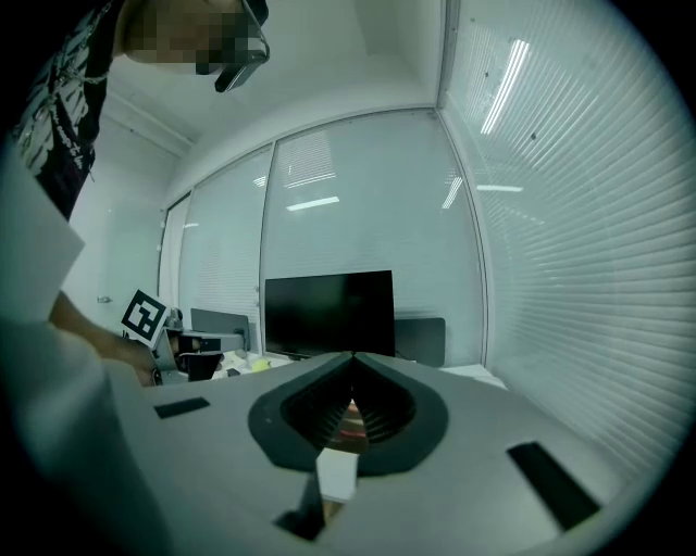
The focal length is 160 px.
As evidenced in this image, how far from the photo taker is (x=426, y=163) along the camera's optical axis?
79.3cm

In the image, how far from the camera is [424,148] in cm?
80.1

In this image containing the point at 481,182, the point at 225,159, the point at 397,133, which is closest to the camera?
the point at 481,182

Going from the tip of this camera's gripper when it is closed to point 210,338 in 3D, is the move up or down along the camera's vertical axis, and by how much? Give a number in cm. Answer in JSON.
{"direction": "down", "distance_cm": 4.5}

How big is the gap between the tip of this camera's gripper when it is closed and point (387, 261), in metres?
0.734

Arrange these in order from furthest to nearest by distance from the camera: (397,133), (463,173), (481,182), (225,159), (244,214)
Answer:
(225,159) → (244,214) → (397,133) → (463,173) → (481,182)

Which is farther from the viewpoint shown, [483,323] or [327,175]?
[327,175]

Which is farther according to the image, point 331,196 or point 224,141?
point 224,141

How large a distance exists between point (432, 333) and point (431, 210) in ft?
2.013

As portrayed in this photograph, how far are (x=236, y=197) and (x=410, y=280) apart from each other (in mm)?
1467

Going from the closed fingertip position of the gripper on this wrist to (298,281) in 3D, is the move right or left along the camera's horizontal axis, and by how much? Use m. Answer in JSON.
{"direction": "left", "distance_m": 0.230}

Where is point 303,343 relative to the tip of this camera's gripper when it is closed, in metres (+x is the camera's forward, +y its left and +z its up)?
(0.570, 0.200, -0.254)

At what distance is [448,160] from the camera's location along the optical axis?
2.499 ft

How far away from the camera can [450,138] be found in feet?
2.451

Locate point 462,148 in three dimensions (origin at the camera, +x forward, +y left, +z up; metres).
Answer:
(0.691, -0.640, 0.723)

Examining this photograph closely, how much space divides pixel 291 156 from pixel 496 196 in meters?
1.293

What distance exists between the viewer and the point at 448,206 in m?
0.748

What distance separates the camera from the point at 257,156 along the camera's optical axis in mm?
1131

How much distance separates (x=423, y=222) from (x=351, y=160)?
59.2 centimetres

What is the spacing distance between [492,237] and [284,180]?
1284mm

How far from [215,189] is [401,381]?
2.017 metres

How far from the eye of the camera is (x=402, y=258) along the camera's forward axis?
788 mm

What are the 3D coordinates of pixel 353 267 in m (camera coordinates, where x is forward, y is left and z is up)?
(0.842, -0.016, 0.034)

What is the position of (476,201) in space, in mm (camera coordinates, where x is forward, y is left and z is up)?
(680, -646, 374)

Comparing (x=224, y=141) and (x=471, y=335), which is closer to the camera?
(x=471, y=335)

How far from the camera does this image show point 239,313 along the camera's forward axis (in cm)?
100.6

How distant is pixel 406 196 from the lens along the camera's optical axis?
0.808m
